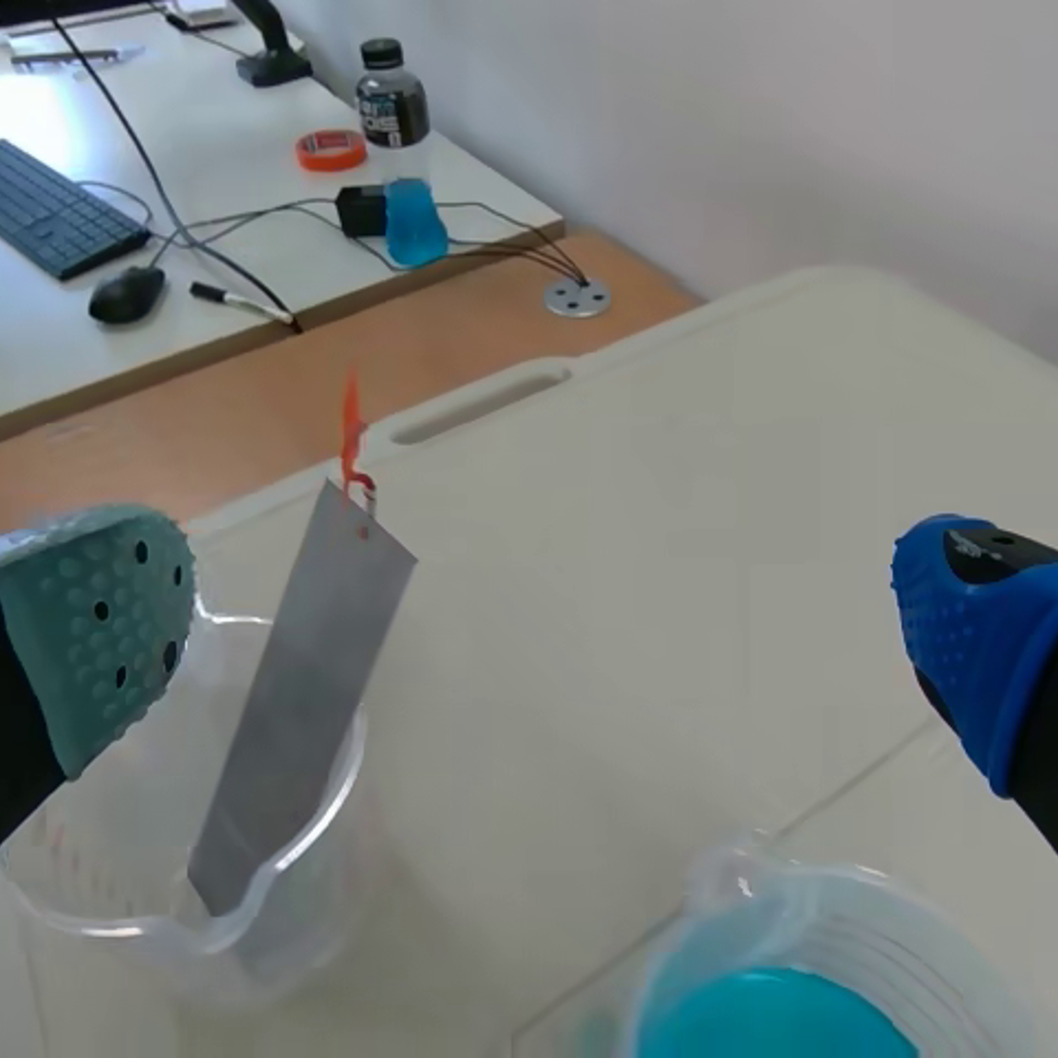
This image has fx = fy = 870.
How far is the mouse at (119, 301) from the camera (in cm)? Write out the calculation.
Real span: about 8.3 cm
Edges: (93, 316), (164, 277)
Span in pixels = sqrt((164 - 93)^2 + (316 - 277)^2) = 81 px
Depth = focal length * real span / span in pixels = 870 * 8.3 / 81 = 89.1 cm
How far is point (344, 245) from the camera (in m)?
0.983
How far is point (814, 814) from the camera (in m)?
0.297
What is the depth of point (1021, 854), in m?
0.286
